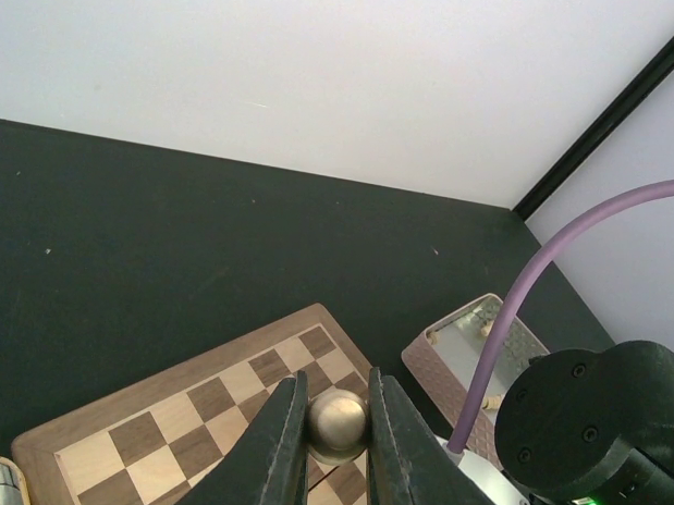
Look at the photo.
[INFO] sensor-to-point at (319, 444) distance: 6 centimeters
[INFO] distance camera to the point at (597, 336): 71 centimeters
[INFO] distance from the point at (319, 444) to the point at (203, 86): 58 centimeters
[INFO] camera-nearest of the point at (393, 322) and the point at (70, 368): the point at (70, 368)
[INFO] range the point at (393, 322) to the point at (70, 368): 34 centimeters
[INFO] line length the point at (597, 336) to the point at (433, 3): 59 centimeters
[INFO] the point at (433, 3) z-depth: 56 centimeters
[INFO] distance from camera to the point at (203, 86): 56 centimeters
